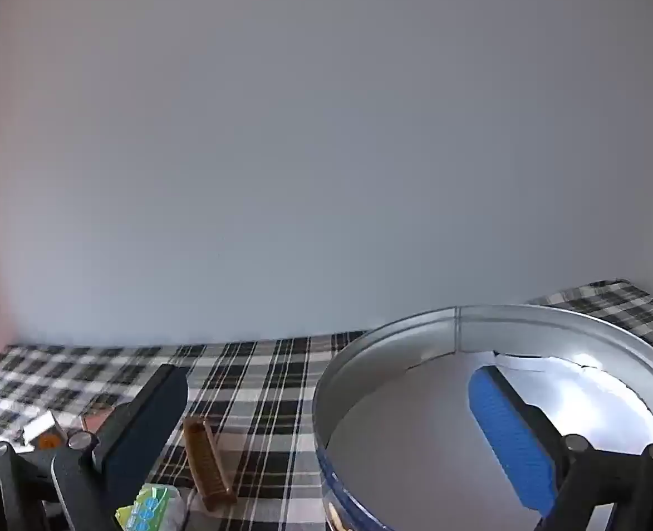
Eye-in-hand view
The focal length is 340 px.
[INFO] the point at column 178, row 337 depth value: 43.8 centimeters.
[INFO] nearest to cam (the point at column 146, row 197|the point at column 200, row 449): The point at column 200, row 449.
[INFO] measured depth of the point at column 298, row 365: 36.8 centimeters.
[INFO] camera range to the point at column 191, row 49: 34.5 centimeters.
